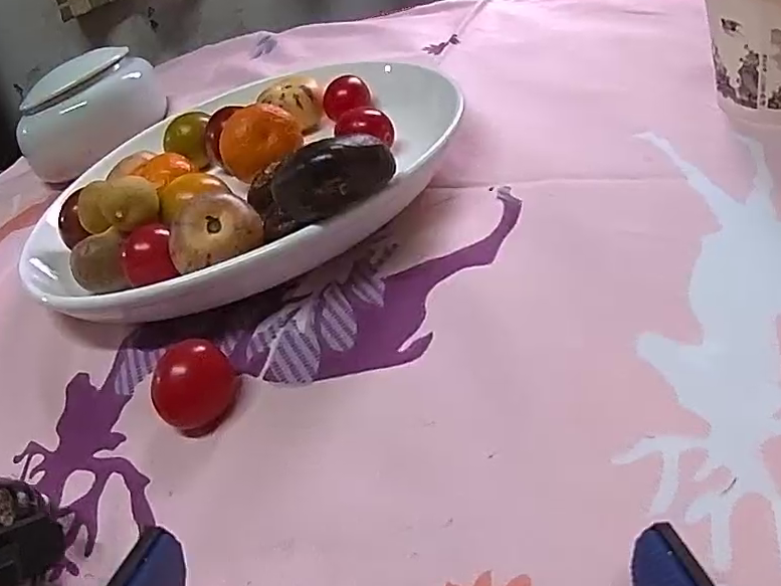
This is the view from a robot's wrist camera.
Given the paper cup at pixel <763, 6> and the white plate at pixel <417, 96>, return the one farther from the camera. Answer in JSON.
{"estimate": "white plate"}
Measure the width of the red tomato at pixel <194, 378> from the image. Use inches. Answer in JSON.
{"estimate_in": 1.2}
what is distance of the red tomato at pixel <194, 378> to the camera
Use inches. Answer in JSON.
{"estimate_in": 7.8}
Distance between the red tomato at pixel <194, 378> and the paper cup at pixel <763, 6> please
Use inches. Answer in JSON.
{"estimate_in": 11.8}
